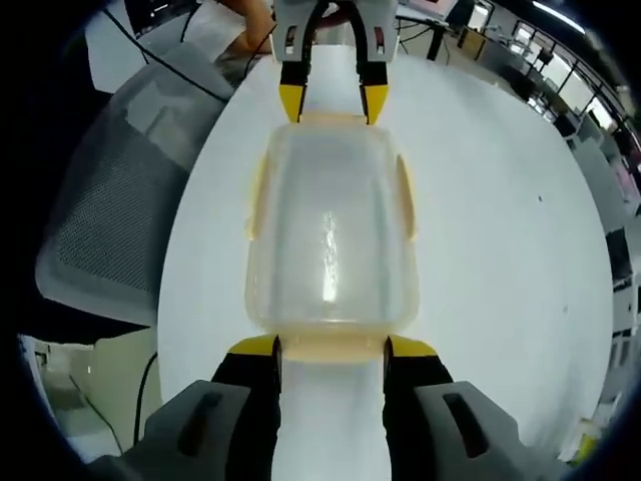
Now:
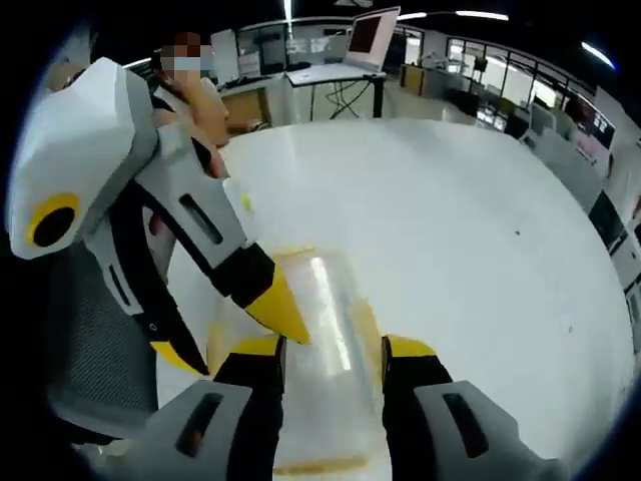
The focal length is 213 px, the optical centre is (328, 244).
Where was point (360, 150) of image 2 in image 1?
[411, 78]
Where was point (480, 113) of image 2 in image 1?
[531, 100]
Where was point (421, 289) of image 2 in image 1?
[450, 198]
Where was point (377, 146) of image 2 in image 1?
[428, 80]
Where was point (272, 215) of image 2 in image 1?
[322, 107]
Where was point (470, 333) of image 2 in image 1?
[486, 255]
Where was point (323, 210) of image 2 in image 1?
hidden
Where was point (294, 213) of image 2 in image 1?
[344, 109]
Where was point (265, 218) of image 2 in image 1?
[315, 108]
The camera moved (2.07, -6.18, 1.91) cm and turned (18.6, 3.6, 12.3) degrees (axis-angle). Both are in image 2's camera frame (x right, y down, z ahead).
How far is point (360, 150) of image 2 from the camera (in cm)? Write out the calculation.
In image 1: (411, 78)
Lens distortion: too large to triangulate
Estimated depth: about 42.3 cm
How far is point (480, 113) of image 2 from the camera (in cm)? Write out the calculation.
In image 1: (531, 100)
Lens distortion: too large to triangulate
Estimated depth: about 300.1 cm
